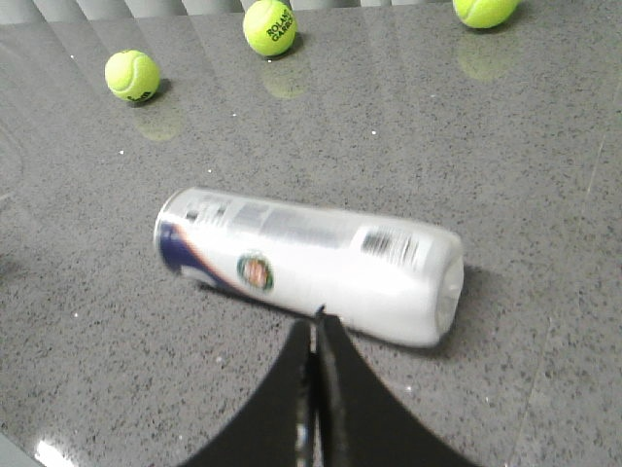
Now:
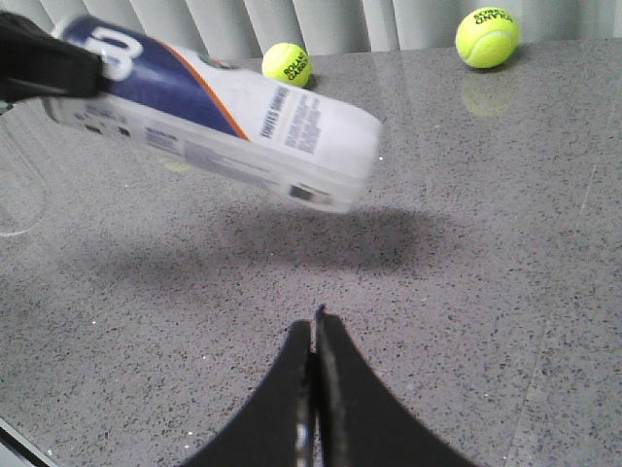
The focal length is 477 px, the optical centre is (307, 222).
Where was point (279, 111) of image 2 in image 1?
moved
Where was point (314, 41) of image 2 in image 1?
out of view
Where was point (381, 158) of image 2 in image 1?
[374, 132]
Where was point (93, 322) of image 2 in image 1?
[75, 315]
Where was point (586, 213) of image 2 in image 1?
[592, 198]
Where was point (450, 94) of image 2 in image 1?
[447, 59]
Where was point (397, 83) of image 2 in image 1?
[390, 44]
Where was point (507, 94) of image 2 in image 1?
[508, 60]
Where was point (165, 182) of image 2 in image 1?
[145, 157]
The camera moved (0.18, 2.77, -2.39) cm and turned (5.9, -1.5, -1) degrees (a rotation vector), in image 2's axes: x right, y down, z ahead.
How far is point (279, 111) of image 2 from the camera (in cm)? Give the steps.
Same point in image 1: it moved, so can't triangulate
Depth by eye ≈ 29.6 cm
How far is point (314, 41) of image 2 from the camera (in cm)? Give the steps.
Same point in image 1: out of view, so can't triangulate
Depth by eye ≈ 76.5 cm
